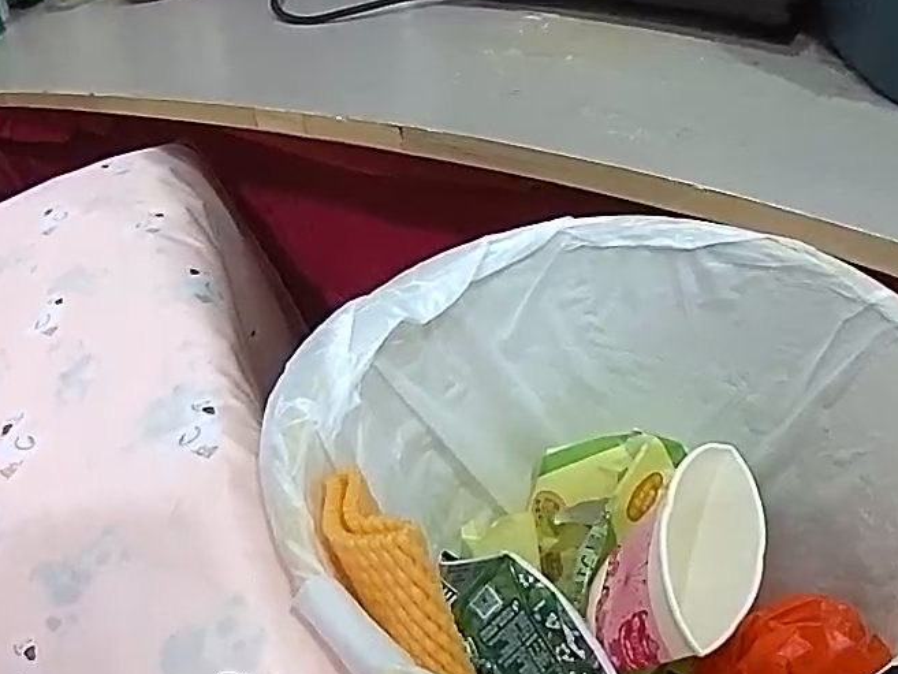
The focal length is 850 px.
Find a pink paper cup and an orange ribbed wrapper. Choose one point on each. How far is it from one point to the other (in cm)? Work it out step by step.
Pink paper cup: at (701, 557), depth ≈ 31.4 cm
Orange ribbed wrapper: at (387, 570), depth ≈ 25.1 cm
Gap across the image ≈ 10.5 cm
Depth gap = 31.4 - 25.1 = 6.3 cm
Total distance = √(gap across the image² + depth gap²) = √(10.5² + 6.3²) = 12.2 cm
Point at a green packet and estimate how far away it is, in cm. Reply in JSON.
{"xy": [531, 639], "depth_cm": 35.7}
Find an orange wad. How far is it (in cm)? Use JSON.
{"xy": [783, 652], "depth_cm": 27.6}
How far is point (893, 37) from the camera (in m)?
0.41
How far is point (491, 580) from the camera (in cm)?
37.3
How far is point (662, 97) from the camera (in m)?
0.43
